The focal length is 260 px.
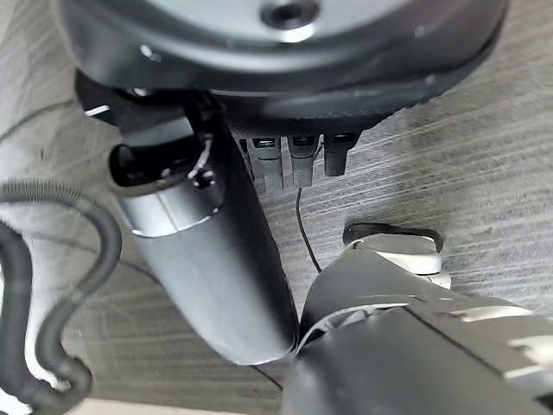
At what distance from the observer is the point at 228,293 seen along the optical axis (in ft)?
0.252

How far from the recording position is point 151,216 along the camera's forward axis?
62 millimetres

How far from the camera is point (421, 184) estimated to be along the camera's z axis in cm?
53.9

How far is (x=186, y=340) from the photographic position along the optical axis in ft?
2.783

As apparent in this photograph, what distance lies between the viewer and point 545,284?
483mm

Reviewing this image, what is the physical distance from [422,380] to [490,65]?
0.621m

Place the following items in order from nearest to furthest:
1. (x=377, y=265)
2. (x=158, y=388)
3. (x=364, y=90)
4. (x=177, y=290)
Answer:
(x=364, y=90) → (x=177, y=290) → (x=377, y=265) → (x=158, y=388)

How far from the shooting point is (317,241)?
63.7 cm

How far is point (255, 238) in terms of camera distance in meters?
0.076

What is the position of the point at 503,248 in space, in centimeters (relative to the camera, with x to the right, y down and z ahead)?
(44.0, 6.4, 50.2)

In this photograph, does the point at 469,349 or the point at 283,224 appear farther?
the point at 283,224

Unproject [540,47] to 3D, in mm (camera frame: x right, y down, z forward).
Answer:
(465, -293, 443)

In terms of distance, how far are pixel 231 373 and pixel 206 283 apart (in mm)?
857

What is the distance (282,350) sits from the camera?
0.320ft

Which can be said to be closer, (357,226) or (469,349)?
(469,349)

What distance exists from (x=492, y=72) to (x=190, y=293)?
0.648m

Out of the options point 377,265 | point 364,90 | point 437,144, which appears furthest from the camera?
point 437,144

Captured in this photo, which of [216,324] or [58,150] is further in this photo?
[58,150]

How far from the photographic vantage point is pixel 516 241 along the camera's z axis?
0.493 m

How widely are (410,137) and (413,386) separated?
0.556 m

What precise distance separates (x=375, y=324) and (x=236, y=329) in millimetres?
56

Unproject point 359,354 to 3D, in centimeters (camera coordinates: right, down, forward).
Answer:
(3.2, 5.3, 9.9)

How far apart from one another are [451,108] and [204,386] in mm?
1002
